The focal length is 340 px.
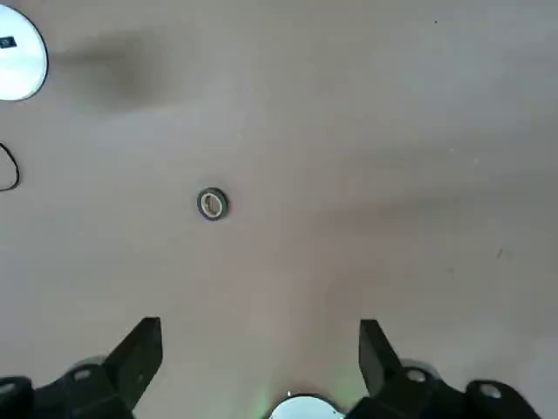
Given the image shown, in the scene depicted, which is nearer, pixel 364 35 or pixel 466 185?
pixel 364 35

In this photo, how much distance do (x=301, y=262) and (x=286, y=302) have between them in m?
0.084

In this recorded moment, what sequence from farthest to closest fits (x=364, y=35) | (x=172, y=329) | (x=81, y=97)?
(x=172, y=329) → (x=81, y=97) → (x=364, y=35)

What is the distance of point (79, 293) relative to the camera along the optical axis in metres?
0.636

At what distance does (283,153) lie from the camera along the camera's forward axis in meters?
0.555

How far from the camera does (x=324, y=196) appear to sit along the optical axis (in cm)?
57.1

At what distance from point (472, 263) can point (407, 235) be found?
128 mm

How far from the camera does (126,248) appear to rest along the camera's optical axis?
0.609 meters

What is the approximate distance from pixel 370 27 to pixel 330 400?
67.4cm

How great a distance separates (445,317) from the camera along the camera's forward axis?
618 millimetres

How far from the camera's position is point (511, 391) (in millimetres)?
90

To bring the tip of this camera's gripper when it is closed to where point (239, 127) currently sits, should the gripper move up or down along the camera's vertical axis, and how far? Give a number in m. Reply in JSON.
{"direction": "up", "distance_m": 0.191}

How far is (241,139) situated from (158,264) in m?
0.275

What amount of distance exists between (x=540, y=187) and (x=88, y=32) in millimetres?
767

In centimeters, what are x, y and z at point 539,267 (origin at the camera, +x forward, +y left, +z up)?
(58.8, -45.4, -9.3)

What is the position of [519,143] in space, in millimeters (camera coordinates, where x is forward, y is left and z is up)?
(537, -383, 113)

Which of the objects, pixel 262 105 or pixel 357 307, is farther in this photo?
pixel 357 307

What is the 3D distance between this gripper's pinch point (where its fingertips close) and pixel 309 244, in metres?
0.441

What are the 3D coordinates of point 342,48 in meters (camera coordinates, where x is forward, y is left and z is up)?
(0.512, -0.094, 0.253)

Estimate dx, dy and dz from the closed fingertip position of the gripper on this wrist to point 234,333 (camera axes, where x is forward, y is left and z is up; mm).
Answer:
(488, 80, -177)

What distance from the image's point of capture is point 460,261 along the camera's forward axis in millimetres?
590

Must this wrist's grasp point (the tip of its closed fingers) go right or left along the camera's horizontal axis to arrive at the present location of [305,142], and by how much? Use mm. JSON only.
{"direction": "right", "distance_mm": 49}

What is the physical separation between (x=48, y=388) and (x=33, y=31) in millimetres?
621

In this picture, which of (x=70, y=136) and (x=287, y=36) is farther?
(x=70, y=136)

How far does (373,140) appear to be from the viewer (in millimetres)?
545

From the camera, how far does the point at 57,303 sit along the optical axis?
0.643 m

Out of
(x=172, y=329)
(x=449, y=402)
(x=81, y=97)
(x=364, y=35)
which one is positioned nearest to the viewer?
(x=449, y=402)
